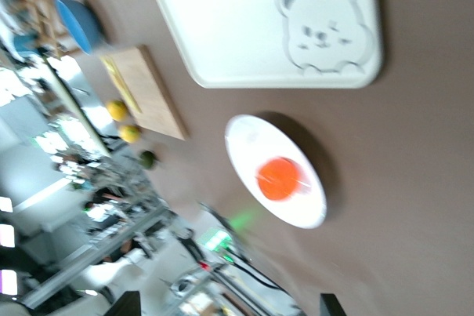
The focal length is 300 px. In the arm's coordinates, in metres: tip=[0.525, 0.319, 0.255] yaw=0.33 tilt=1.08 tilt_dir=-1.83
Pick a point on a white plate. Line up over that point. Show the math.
White plate: pixel (255, 141)
Spot straight below the gripper: (440, 94)
Error right in the picture ~ -0.227 m
Error up in the picture ~ -0.214 m
Picture right, in the arm's axes = (cos(yaw), sin(yaw)) = (cos(0.33), sin(0.33)) = (0.946, 0.324)
Picture up, in the arm's axes = (-sin(yaw), cos(yaw)) = (-0.324, 0.946)
Move = error right * picture right + error up * picture up = -0.227 * (0.946, 0.324) + (-0.214) * (-0.324, 0.946) = (-0.145, -0.276) m
New position = tip + move = (0.525, 0.319) + (-0.145, -0.276) = (0.380, 0.043) m
Distance to move = sqrt((-0.145)**2 + (-0.276)**2) = 0.312 m
Lined up before moving (within 0.02 m)? 0.312 >= 0.02, so no
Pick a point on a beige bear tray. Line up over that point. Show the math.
Beige bear tray: pixel (256, 43)
Spot straight below the gripper: (440, 94)
Error right in the picture ~ -0.233 m
Error up in the picture ~ -0.043 m (as if seen from straight overhead; perspective puts the point's pixel above the landing spot)
Picture right, in the arm's axes = (cos(yaw), sin(yaw)) = (cos(0.33), sin(0.33)) = (0.946, 0.324)
Picture up, in the arm's axes = (-sin(yaw), cos(yaw)) = (-0.324, 0.946)
Move = error right * picture right + error up * picture up = -0.233 * (0.946, 0.324) + (-0.043) * (-0.324, 0.946) = (-0.206, -0.116) m
New position = tip + move = (0.525, 0.319) + (-0.206, -0.116) = (0.319, 0.203) m
Distance to move = sqrt((-0.206)**2 + (-0.116)**2) = 0.236 m
Lined up before moving (within 0.02 m)? 0.236 >= 0.02, so no
